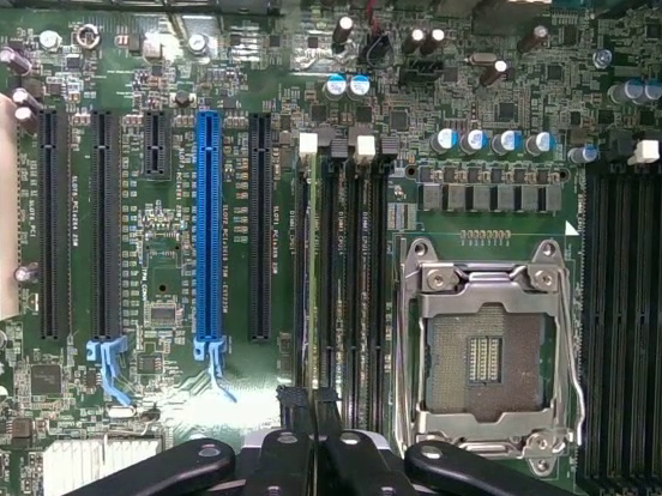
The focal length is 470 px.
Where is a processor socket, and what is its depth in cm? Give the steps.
Position in the image: (486, 374)
Endpoints: (394, 354), (574, 358)
Span in pixels = sqrt((574 - 394)^2 + (358 - 354)^2) = 180 px
Actual span: about 7.7 cm
Depth = focal length * actual span / span in pixels = 470 * 7.7 / 180 = 20.1 cm
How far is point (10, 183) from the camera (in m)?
0.183
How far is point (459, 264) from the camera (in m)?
0.197
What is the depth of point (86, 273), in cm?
19.1
